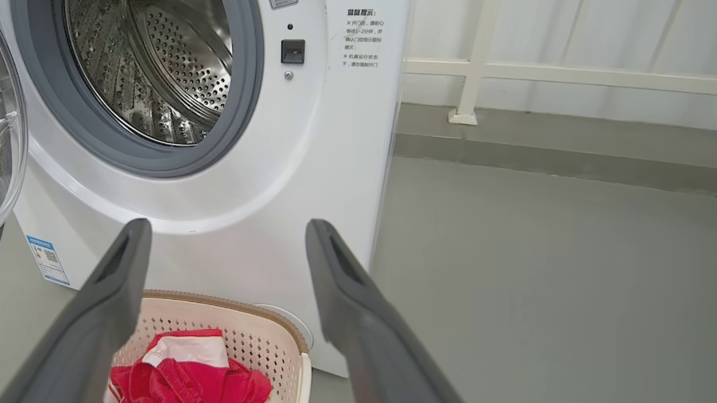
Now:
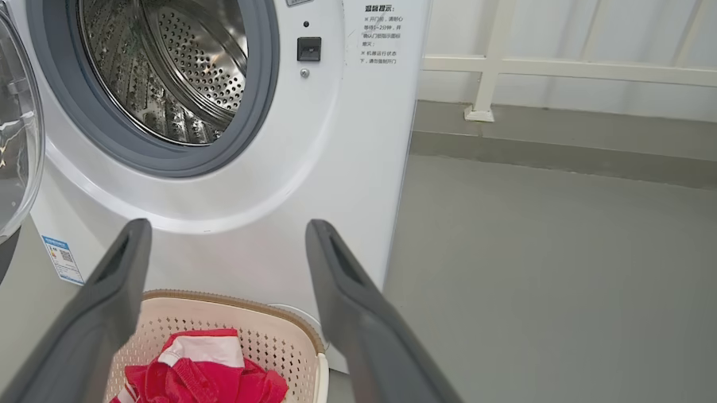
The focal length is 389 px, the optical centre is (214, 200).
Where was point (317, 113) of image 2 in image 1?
[301, 115]
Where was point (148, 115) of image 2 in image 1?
[134, 115]
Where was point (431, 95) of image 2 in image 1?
[415, 98]
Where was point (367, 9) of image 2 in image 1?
[349, 12]
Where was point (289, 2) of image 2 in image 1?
[273, 5]
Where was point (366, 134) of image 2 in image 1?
[348, 136]
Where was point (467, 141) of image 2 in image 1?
[451, 144]
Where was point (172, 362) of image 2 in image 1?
[156, 362]
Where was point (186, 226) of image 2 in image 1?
[172, 227]
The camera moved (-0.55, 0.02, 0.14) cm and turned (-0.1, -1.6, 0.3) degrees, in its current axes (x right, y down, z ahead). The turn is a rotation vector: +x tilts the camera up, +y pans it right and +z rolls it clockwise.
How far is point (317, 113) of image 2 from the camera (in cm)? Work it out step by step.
In image 1: (301, 115)
Lens distortion: small
Without the rotation = (301, 115) rotated by (0.1, 1.6, -0.3) degrees = (312, 113)
Shift in x = 312 - 317 = -5 px, too small to triangulate
Depth by eye: about 42.1 cm
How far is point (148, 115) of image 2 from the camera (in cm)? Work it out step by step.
In image 1: (134, 115)
Lens distortion: small
Without the rotation = (134, 115) rotated by (0.1, 1.6, -0.3) degrees = (145, 115)
Shift in x = 145 - 148 = -3 px, too small to triangulate
Depth by eye: about 66.0 cm
